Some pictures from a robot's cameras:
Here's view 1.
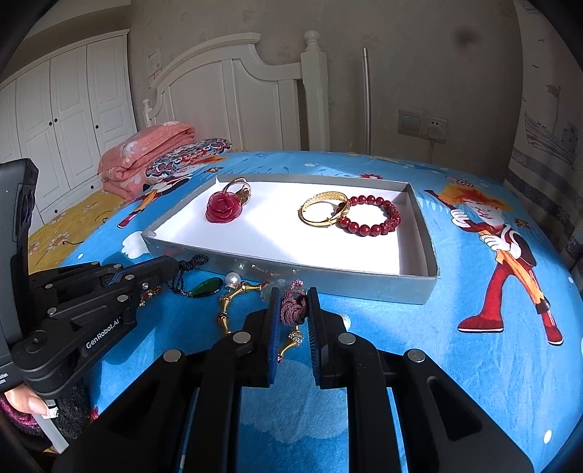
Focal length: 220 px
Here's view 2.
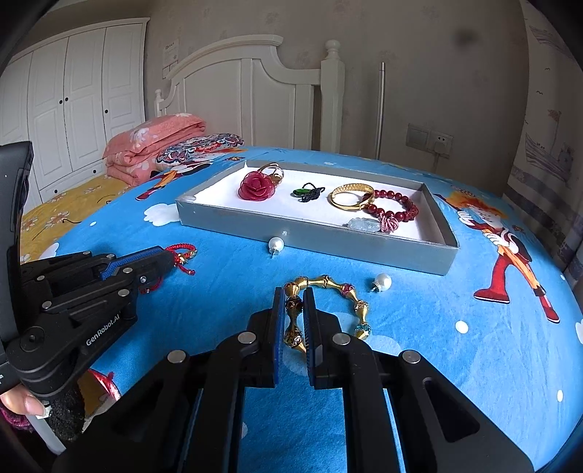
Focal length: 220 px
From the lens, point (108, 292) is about 9.2 cm away.
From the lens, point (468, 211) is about 29.3 cm away.
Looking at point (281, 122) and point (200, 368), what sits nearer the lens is point (200, 368).
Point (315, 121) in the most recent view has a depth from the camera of 82.9 cm.
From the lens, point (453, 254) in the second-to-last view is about 19.3 cm away.
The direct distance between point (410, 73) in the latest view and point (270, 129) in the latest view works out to 65.4 cm.
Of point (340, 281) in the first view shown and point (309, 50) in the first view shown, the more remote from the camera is point (309, 50) in the first view shown.
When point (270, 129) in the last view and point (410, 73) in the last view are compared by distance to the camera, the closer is point (410, 73) in the last view.
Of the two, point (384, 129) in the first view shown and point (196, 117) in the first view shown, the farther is point (196, 117) in the first view shown.
